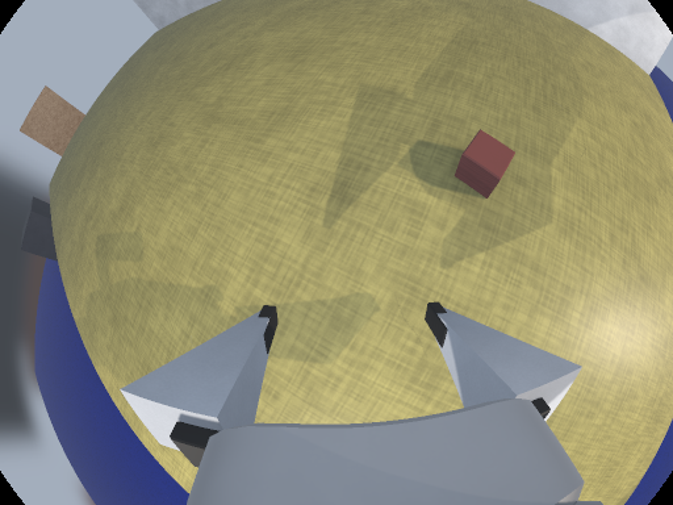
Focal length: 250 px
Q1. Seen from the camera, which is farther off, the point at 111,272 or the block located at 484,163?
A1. The point at 111,272.

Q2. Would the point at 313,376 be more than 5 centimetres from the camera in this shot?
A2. Yes.

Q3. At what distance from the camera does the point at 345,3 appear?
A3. Approx. 24 centimetres.

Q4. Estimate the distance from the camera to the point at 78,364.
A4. Approx. 120 centimetres.

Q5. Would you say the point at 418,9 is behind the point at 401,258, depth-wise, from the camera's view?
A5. Yes.

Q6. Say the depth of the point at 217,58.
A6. Approx. 27 centimetres.

